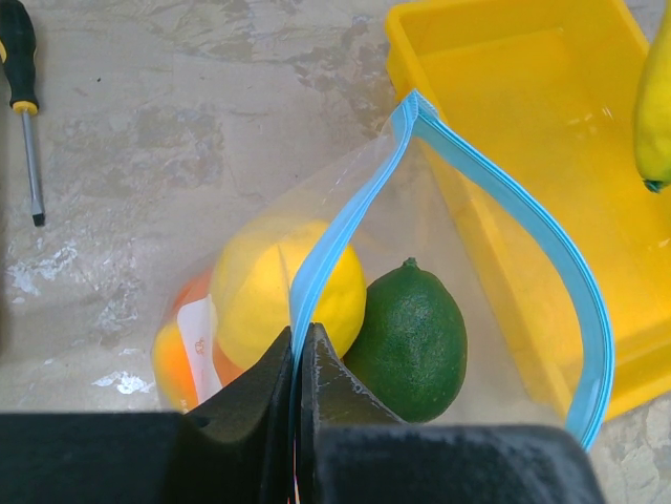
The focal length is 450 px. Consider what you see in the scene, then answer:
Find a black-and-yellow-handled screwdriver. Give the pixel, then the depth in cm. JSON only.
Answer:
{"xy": [19, 63], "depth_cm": 36.5}

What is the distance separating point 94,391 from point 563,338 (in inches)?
15.16

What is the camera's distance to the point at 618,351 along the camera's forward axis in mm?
401

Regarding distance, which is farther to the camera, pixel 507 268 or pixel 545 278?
pixel 545 278

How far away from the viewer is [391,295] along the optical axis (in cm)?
23.1

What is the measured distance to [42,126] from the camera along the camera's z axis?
375 mm

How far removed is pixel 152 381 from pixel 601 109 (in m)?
0.505

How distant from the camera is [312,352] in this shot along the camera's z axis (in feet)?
0.373

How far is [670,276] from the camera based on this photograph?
0.433 metres

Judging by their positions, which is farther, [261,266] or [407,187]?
[407,187]

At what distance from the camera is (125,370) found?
13.09 inches

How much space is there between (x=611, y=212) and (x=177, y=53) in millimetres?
444

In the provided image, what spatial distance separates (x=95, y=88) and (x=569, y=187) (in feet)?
1.482

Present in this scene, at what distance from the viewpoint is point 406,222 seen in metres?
0.405

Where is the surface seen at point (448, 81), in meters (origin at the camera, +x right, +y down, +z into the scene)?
(0.113, -0.171, 0.455)

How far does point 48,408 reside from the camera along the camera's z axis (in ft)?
1.039

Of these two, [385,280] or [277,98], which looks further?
[277,98]

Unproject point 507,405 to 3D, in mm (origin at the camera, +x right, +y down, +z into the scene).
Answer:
(143, 127, 372)
